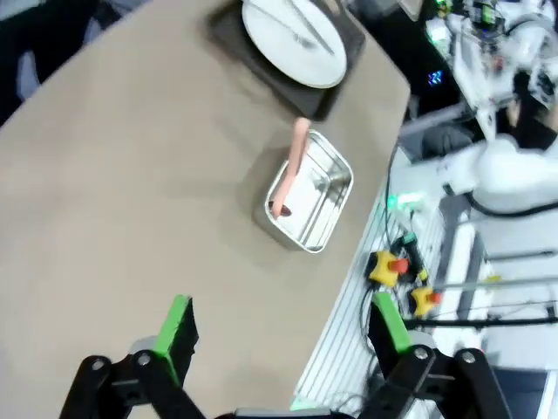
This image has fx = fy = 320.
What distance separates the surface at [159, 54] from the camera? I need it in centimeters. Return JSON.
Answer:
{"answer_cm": 43.4}
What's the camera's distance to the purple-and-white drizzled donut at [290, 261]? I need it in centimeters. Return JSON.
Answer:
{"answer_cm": null}
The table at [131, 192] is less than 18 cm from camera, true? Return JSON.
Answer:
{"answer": false}
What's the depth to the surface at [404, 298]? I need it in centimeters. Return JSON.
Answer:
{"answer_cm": 91.4}
